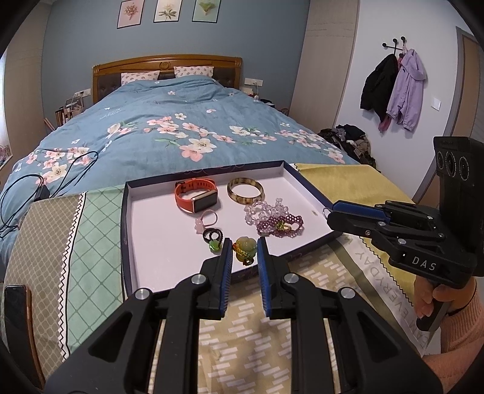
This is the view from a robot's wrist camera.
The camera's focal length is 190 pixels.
> How far is it from the orange watch located at column 202, row 201 over to the blue floral duvet located at column 150, row 128? A rough figure will do.
508 millimeters
> Find the true width of the orange watch. A rough figure will do.
62 millimeters
> Can you tell me which is farther away, the blue floral duvet or the tray?
the blue floral duvet
